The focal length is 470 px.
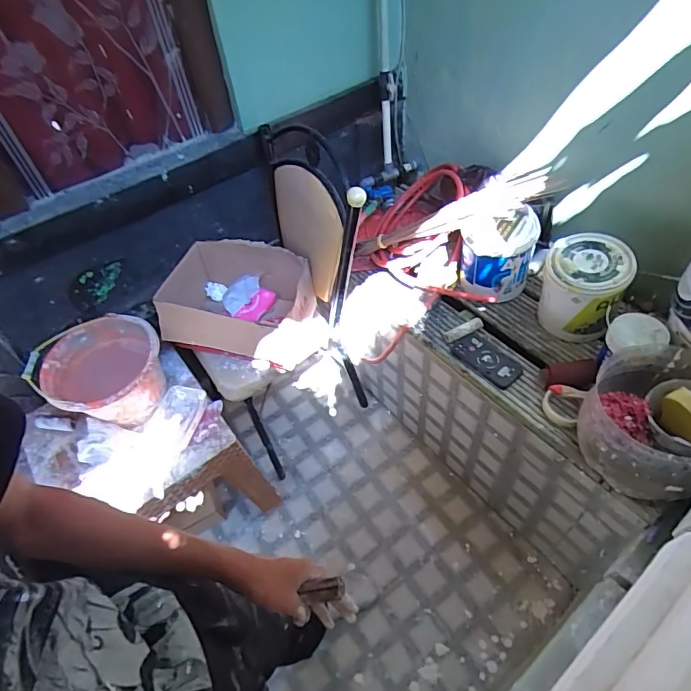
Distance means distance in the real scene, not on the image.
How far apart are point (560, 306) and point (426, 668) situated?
3.225 feet

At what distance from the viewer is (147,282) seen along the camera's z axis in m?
1.23

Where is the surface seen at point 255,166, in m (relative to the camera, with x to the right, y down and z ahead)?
(-0.224, -0.445, 1.166)

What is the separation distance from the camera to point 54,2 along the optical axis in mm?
822

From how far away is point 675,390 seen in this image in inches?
33.83

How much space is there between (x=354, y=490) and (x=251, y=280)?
0.76 meters

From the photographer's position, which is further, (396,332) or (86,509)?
(396,332)

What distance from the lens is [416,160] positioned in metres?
1.49

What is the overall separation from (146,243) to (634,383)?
1157mm

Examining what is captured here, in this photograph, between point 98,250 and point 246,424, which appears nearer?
point 98,250

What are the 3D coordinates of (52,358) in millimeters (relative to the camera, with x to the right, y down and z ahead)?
(-700, 30, 1118)

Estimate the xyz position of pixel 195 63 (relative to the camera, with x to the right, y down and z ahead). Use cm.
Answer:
(-34.0, -63.7, 105.7)

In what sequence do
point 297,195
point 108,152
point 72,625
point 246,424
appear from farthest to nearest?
point 246,424 > point 297,195 > point 108,152 > point 72,625

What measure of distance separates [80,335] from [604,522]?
1289 mm

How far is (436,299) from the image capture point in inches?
49.08

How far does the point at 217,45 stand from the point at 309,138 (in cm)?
31.1

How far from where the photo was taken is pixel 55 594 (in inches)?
12.34

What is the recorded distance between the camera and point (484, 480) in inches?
54.43

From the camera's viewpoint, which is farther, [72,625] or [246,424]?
[246,424]

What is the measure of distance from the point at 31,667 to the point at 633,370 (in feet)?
3.35

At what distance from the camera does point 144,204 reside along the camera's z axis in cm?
107.6

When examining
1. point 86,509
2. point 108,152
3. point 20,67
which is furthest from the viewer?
point 108,152

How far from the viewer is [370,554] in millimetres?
1385
